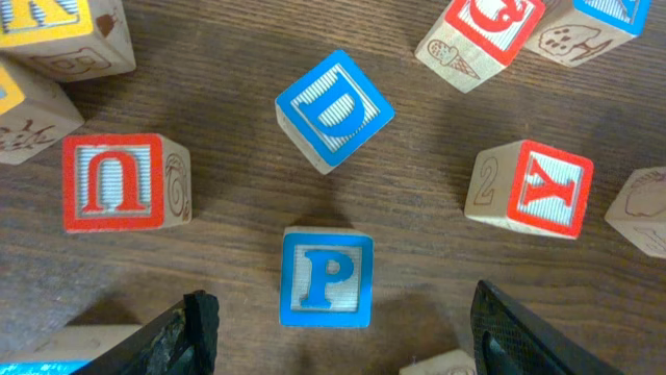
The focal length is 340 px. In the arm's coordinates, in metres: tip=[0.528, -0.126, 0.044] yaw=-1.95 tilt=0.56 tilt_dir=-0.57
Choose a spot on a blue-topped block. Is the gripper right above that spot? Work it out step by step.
Blue-topped block: pixel (334, 109)
Going straight down, the gripper lands at: (324, 295)
Gap right in the picture: about 0.002 m
Gap up in the picture: about 0.062 m
Picture right, in the arm's axes = (cos(yaw), sin(yaw)) = (cos(-1.95), sin(-1.95)) = (-0.370, -0.929)
Picture up, in the arm's axes = (-sin(yaw), cos(yaw)) = (0.929, -0.370)
Move = gap right * picture right + gap up * picture up = 0.002 * (-0.370, -0.929) + 0.062 * (0.929, -0.370) = (0.057, -0.025) m
New position = tip + move = (0.528, -0.126) + (0.057, -0.025) = (0.585, -0.151) m
Distance to move = sqrt(0.057^2 + (-0.025)^2) = 0.062 m
Lined up (within 0.02 m)? 0.062 >= 0.02, so no
